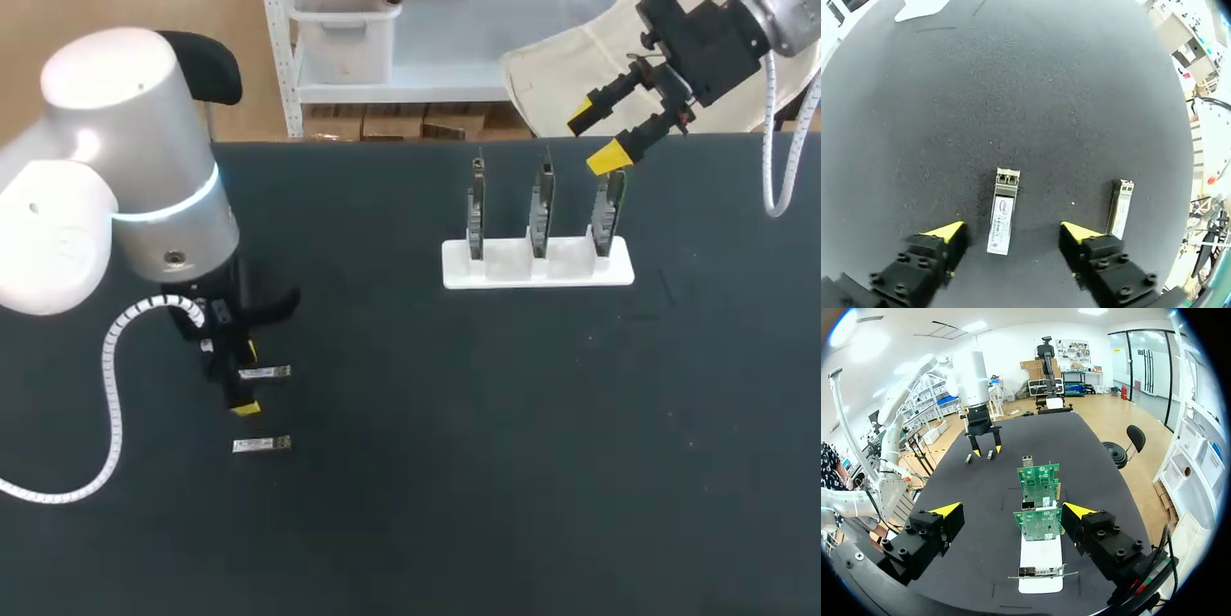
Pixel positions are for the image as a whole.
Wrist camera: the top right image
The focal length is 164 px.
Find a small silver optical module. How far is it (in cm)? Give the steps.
Pixel: (1004, 220)
Edges: (992, 210), (1013, 213)
Size in pixels = sqrt((1013 - 992)^2 + (213 - 210)^2) = 21 px
Real size ≈ 1.3 cm
Distance = focal length * real size / size in pixels = 164 * 1.3 / 21 = 10.2 cm
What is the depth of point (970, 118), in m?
0.111
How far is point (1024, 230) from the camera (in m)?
0.105
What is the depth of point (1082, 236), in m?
0.076
